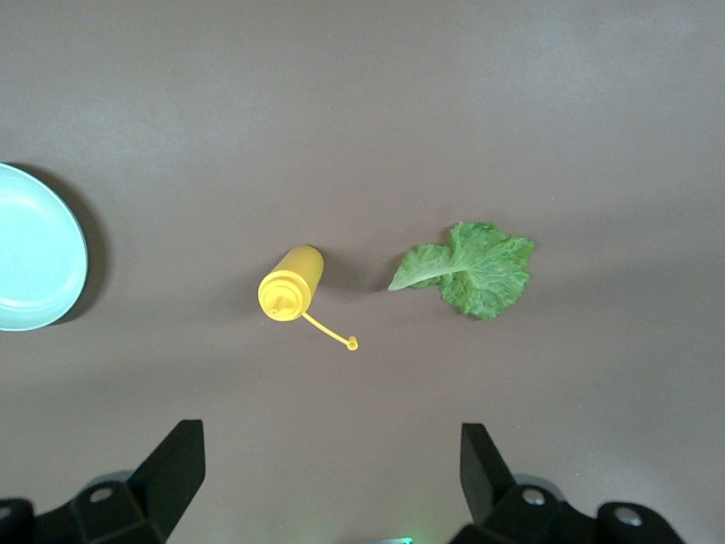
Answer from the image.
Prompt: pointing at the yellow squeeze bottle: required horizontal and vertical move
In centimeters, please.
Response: 5.4 centimeters left and 2.2 centimeters up.

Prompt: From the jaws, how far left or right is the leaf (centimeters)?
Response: 14.8 centimeters right.

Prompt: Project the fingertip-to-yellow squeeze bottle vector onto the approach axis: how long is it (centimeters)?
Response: 22.1 centimeters.

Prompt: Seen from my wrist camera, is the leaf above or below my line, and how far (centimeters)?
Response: 1.8 centimeters up.

